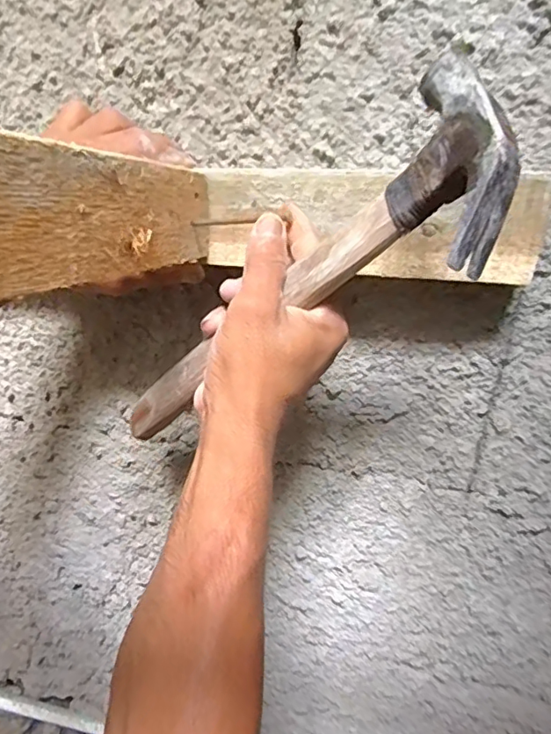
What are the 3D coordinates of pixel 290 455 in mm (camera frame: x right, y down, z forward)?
(13, 83, 483)

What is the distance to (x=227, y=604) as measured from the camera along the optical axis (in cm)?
27.6

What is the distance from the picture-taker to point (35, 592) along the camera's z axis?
594 millimetres

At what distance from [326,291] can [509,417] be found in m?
0.211

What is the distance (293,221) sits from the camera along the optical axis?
0.349m

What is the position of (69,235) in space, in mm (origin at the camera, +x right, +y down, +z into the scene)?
(-88, -55, 225)

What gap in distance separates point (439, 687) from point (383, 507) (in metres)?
0.207

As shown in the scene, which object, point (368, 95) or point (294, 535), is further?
point (294, 535)

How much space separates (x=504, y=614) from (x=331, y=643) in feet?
0.550

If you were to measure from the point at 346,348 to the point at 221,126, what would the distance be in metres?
0.195

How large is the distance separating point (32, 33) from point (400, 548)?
20.71 inches

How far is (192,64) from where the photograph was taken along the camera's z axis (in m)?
0.415

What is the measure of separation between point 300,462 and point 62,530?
286 millimetres

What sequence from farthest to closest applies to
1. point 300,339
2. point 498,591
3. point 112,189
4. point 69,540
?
point 69,540 → point 498,591 → point 300,339 → point 112,189

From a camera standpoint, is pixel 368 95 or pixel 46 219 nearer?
pixel 46 219

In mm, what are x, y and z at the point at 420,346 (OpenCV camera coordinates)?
(112, -14, 434)

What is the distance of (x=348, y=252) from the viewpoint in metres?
0.301

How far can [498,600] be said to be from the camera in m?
0.473

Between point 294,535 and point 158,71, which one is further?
point 294,535

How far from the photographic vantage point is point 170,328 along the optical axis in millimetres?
471

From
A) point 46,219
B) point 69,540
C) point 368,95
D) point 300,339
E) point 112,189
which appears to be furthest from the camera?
point 69,540

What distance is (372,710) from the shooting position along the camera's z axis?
0.535m

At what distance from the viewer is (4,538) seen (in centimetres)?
58.3
